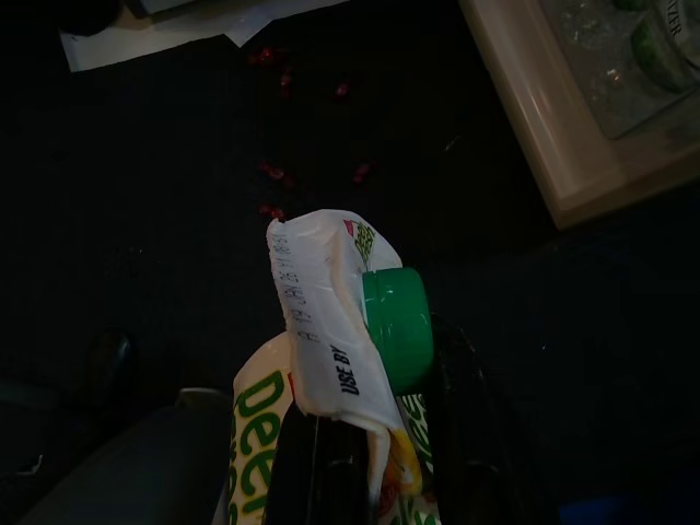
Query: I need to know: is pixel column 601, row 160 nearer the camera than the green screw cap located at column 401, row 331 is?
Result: No.
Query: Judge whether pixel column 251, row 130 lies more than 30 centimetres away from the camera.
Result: Yes.
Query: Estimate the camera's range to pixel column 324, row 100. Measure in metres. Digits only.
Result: 0.688
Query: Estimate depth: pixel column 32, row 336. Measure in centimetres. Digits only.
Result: 64.4
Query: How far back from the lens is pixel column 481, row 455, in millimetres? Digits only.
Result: 63
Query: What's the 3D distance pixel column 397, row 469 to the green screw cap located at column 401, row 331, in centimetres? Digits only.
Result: 2.4
